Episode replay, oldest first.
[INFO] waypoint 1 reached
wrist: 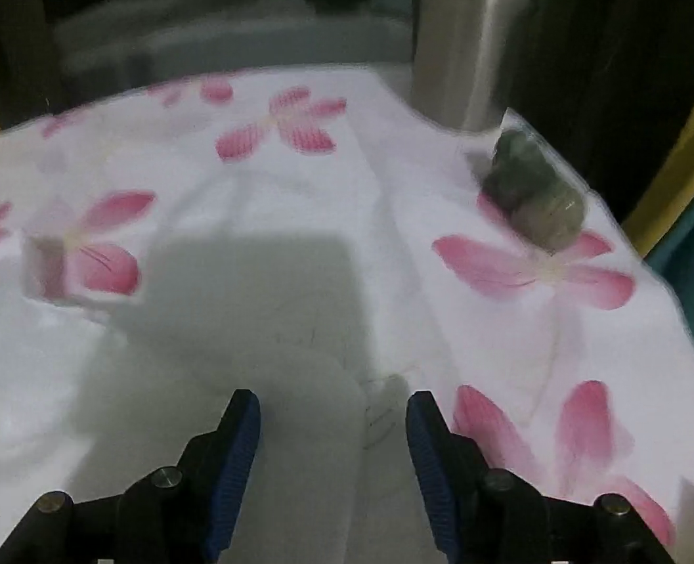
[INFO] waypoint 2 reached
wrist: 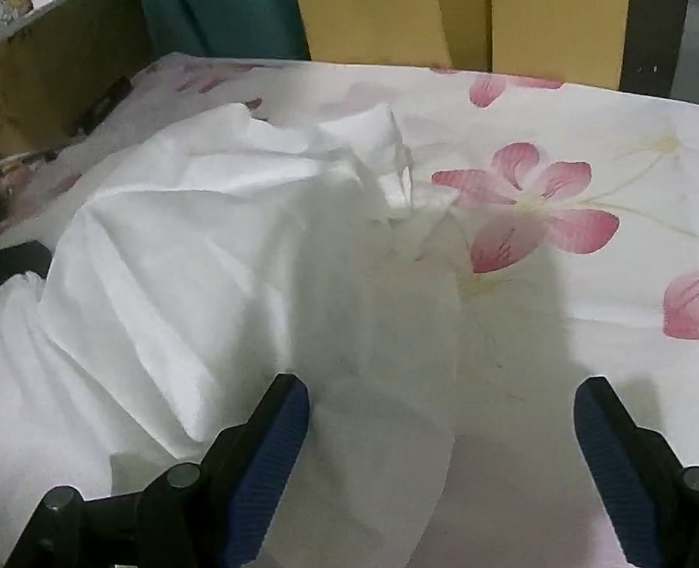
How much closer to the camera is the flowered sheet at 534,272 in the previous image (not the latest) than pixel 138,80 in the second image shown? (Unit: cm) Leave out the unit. 28.0
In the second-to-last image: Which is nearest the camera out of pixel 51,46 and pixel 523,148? pixel 523,148
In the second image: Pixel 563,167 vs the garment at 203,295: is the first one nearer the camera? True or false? false
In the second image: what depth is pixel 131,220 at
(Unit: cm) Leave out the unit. 14.4
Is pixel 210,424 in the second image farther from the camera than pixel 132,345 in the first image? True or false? false
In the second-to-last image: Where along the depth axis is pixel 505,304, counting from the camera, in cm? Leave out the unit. 16.0
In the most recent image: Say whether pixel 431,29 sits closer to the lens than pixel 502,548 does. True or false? false
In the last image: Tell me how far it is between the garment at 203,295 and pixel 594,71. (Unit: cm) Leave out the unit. 30.8
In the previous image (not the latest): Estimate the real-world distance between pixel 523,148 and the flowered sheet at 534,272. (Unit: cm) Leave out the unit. 6.6
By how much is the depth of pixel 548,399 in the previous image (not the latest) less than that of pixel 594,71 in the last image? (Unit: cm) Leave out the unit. 14.9
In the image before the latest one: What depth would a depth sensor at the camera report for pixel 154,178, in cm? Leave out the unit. 21.6
